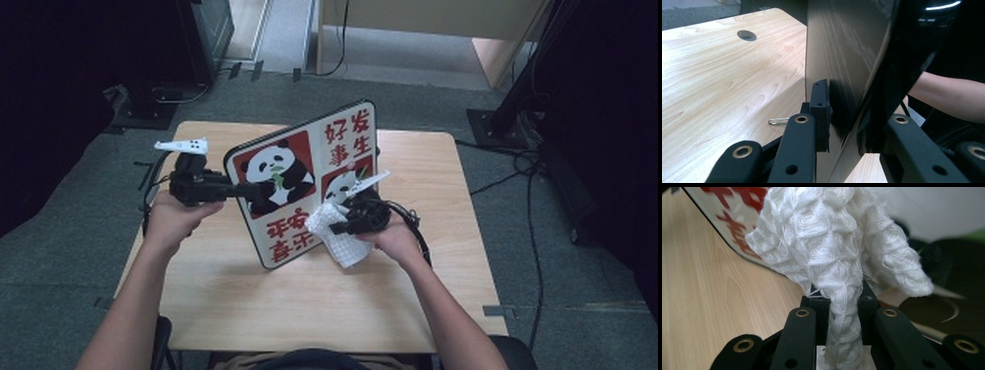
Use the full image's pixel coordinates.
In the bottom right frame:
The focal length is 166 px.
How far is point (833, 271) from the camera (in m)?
0.074
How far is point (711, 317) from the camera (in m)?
0.201
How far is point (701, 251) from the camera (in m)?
0.254
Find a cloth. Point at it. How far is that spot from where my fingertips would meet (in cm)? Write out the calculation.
Where the fingertips would meet: at (836, 288), depth ≈ 11.2 cm
Cloth: at (841, 263), depth ≈ 7.3 cm
Ahead = object depth - fingertip depth = 7.3 - 11.2 = -3.9 cm
Right of the fingertips ≈ -0.1 cm
Down from the fingertips ≈ -1.3 cm
Distance = √(ahead² + right² + down²) = √((-3.9)² + (-0.1)² + (-1.3)²) = 4.1 cm
